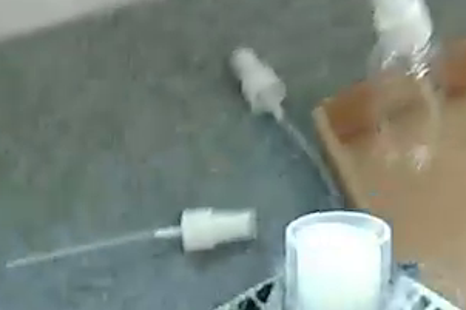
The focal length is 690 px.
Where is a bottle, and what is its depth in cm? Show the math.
Pixel: (403, 79)
Edges: (371, 65), (436, 57)
Span in the image = √((436 - 371)² + (65 - 57)²) = 65 px
Physical span ≈ 3.1 cm
Distance = focal length × physical span / span in the image = 690 × 3.1 / 65 = 32.9 cm
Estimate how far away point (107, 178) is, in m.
0.422
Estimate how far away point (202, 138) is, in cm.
42.9
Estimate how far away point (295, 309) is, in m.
0.122
